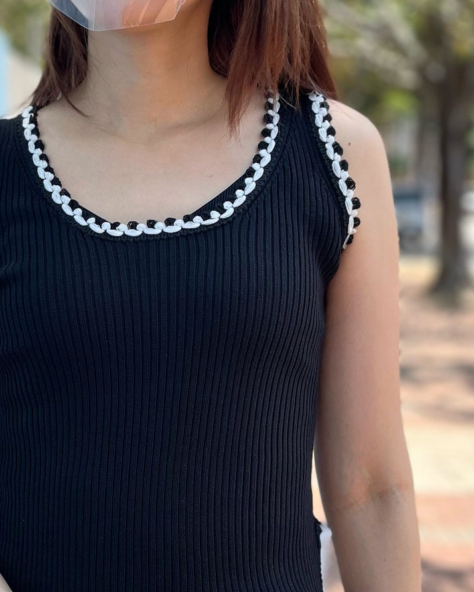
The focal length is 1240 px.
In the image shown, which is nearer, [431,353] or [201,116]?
[201,116]

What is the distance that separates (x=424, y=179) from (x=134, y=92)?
149 ft

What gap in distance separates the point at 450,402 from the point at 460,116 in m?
8.42

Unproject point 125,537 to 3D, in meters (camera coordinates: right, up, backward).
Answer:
(-0.11, -0.24, -1.22)

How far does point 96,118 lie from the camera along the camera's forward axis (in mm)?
1380

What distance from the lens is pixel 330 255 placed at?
1.30m

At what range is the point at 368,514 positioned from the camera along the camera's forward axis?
140 centimetres

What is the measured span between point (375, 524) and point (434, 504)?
5393mm

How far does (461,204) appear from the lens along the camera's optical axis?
1739 centimetres

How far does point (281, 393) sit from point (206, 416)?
92 millimetres

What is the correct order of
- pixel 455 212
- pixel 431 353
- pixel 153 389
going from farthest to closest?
pixel 455 212
pixel 431 353
pixel 153 389

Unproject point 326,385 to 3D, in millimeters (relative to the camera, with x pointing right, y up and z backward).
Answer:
(99, -100, -1388)

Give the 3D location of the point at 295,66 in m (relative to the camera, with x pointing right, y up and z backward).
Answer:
(0.06, 0.25, -1.39)

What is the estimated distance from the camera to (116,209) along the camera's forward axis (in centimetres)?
128

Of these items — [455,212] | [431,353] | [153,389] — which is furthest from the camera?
[455,212]

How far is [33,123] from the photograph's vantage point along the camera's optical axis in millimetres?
1363

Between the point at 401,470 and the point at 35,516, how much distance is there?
1.36 ft

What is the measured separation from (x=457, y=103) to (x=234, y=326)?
54.7 ft

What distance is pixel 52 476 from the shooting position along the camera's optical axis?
1247mm

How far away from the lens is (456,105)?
17.4 meters

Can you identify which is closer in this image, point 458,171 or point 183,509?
point 183,509

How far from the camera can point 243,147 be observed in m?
1.33
